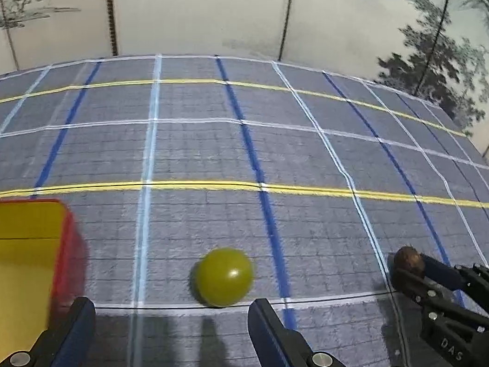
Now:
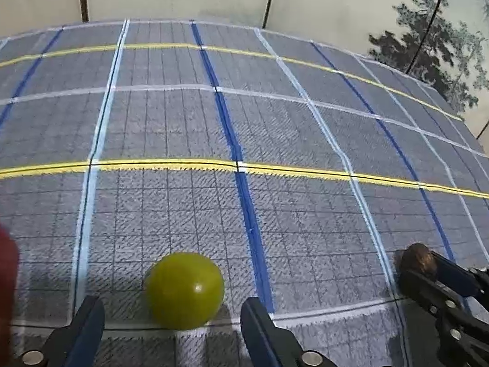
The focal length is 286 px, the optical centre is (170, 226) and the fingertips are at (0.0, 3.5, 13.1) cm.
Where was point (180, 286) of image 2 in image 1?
[223, 271]
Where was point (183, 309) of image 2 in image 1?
[224, 292]
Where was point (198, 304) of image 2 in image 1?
[236, 284]
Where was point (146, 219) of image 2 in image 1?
[191, 227]
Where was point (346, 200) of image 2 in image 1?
[349, 212]
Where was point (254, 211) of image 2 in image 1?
[274, 221]
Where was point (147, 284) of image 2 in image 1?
[195, 275]
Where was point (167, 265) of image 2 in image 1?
[213, 256]
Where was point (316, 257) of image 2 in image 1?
[323, 256]
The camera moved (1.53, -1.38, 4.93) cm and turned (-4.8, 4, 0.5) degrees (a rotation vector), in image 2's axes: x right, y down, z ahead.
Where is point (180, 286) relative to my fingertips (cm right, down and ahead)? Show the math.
In image 1: (223, 271)
Lens distortion: small
With the camera's turn undone = (223, 271) rotated by (4.8, -4, -0.5) degrees = (202, 246)
Parallax in y = 246 - 286 = -40 px
Pixels from centre = 246 - 226 = 20 px
Depth = (focal length * move down - pixels from centre * move ahead) / parallax = (286 * (-1.38) - 20 * 4.93) / (-40) = (-394.68 - 98.6) / (-40) = -493.28 / (-40) = 12.3 cm
Right of the camera = (x - centre x) * depth / focal length = (180 - 170) * 12.3 / 286 = 0.4 cm
Down from the camera = (y - centre y) * depth / focal length = (286 - 226) * 12.3 / 286 = 2.6 cm
Offset = (right, down, depth) - fingertips = (0.4, 2.6, 12.3) - (0.0, 3.5, 13.1) = (0.4, -0.9, -0.8) cm
If I closed now, would that point be between the fingertips? maybe
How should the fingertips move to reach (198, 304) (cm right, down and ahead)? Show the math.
In image 1: (236, 284)
Lens distortion: small
With the camera's turn undone = (236, 284) rotated by (4.8, -4, -0.5) degrees = (215, 258)
Parallax in y = 258 - 304 = -46 px
Pixels from centre = 258 - 226 = 32 px
Depth = (focal length * move down - pixels from centre * move ahead) / parallax = (286 * (-1.38) - 32 * 4.93) / (-46) = (-394.68 - 157.76) / (-46) = -552.44 / (-46) = 12.0 cm
Right of the camera = (x - centre x) * depth / focal length = (198 - 170) * 12.0 / 286 = 1.2 cm
Down from the camera = (y - centre y) * depth / focal length = (304 - 226) * 12.0 / 286 = 3.3 cm
Offset = (right, down, depth) - fingertips = (1.2, 3.3, 12.0) - (0.0, 3.5, 13.1) = (1.2, -0.2, -1.1) cm
If I closed now, would that point be between the fingertips? yes
